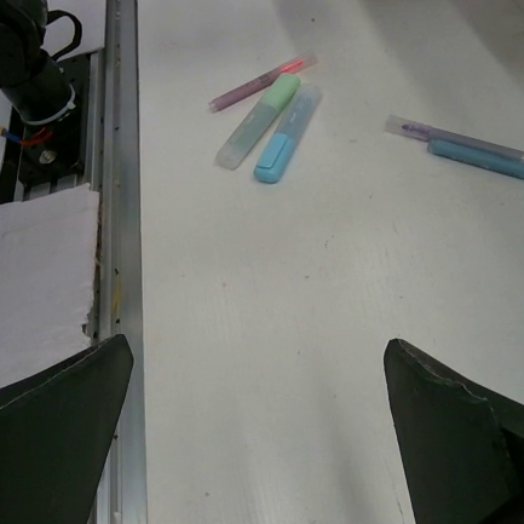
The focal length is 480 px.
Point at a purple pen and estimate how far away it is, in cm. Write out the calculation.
Position in the image: (304, 61)
Edges: (211, 107), (315, 55)
Apparent size = √((315 - 211)² + (107 - 55)²) = 116 px
Real size ≈ 12.3 cm
Distance = focal length · real size / apparent size = 480 · 12.3 / 116 = 50.9 cm
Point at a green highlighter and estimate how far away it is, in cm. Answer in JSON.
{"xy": [277, 97], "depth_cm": 45.1}
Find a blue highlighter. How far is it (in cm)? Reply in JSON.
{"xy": [274, 160], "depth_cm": 40.8}
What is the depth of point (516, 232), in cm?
34.5
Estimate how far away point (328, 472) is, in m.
0.291
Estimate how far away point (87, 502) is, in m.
0.119
